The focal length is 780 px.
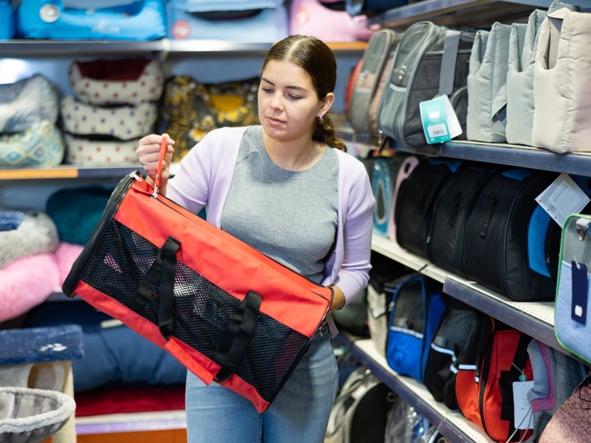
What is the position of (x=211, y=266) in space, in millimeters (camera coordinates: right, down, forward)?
(-194, 104, 1793)

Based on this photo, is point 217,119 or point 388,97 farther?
point 217,119

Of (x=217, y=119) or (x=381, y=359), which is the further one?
(x=217, y=119)

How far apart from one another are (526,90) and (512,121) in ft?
0.34

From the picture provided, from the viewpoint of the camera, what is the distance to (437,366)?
2.59 meters

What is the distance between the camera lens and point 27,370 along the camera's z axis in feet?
8.46

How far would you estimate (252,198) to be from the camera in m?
1.91

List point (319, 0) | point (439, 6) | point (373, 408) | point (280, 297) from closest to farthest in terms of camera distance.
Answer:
point (280, 297) < point (439, 6) < point (373, 408) < point (319, 0)

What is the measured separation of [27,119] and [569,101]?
8.02 ft

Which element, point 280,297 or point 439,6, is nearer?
point 280,297

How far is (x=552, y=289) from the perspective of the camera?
2.16 meters

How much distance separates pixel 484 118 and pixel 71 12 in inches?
76.7

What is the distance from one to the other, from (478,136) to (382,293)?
35.9 inches

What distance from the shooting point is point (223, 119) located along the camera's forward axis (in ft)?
11.9

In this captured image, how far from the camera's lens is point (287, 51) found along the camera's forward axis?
6.14 ft

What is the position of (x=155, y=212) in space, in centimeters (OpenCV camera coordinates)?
(-32, -2, 179)

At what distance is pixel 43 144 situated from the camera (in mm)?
3384

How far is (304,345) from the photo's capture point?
179 cm

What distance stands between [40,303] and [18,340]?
0.91 meters

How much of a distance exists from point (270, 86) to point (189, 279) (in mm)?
503

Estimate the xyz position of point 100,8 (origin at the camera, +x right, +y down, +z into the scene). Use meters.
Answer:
(-0.89, -0.97, 3.57)

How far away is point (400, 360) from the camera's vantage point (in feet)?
9.18

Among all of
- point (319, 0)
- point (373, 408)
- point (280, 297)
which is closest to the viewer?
point (280, 297)
